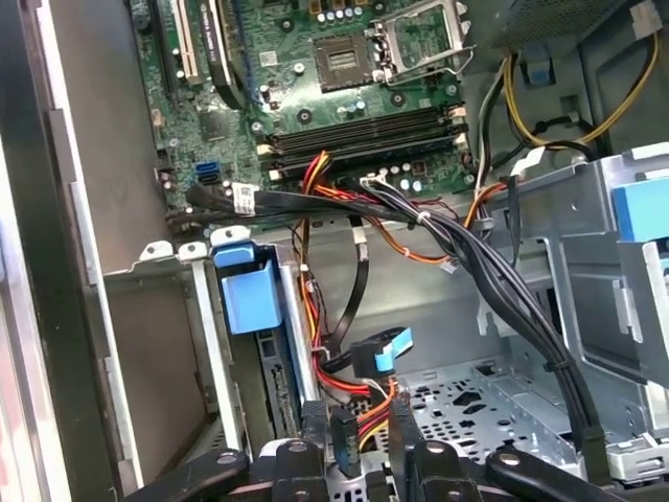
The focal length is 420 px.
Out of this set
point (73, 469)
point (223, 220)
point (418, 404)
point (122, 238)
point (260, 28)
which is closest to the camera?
point (73, 469)

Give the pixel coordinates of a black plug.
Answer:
(345, 440)

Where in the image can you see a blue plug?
[382,350]

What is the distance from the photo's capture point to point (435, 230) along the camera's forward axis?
25.7 centimetres

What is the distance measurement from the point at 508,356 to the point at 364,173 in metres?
0.19

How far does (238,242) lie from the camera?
0.615 feet

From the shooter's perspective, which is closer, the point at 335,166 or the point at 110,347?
the point at 110,347

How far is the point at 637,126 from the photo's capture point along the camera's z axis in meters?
0.29

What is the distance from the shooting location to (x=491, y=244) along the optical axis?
29.6 cm

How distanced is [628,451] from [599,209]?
109 millimetres

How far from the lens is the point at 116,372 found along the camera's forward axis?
17.7cm

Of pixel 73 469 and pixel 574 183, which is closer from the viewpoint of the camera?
pixel 73 469

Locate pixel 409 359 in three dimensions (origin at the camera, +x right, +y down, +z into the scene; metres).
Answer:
(0.064, 0.086, 0.344)

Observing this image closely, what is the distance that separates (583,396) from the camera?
0.20m

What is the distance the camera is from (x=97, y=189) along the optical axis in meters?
0.23

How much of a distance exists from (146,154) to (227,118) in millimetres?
67

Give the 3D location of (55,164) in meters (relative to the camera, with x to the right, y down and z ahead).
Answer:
(-0.116, -0.038, 0.173)

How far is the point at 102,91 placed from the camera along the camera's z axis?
26.2cm

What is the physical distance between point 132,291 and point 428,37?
285 mm
